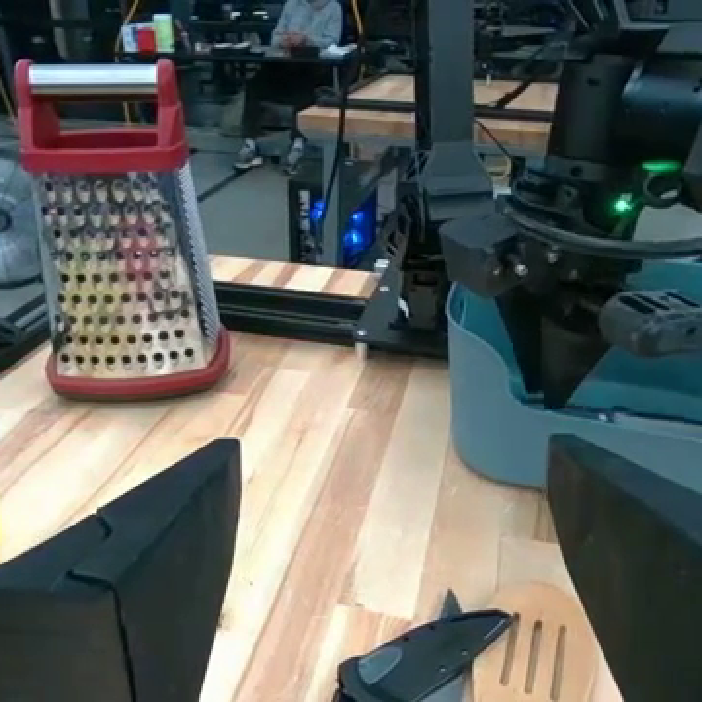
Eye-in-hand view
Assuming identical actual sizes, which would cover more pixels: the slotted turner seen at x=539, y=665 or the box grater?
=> the slotted turner
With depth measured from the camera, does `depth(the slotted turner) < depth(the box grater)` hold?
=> yes
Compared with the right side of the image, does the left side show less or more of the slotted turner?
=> less
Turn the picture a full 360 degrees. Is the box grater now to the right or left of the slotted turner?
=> left
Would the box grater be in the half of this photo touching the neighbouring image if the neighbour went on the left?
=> yes
